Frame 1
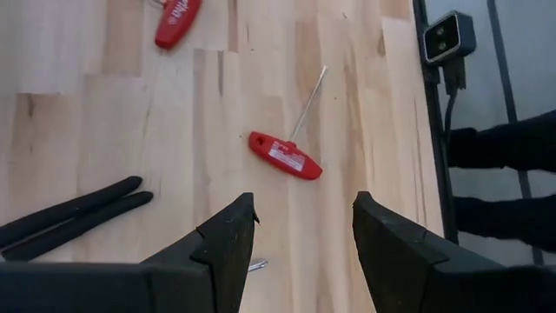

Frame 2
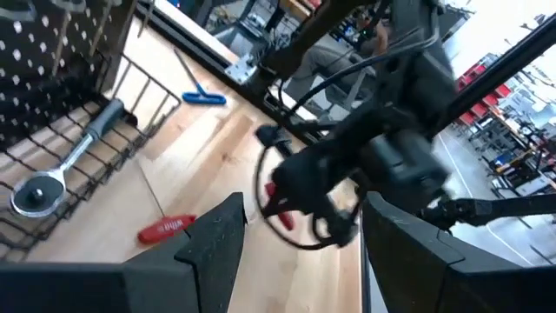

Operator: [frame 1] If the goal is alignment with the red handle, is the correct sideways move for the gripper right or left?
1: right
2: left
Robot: 2
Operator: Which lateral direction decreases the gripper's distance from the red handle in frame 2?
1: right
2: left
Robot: 2
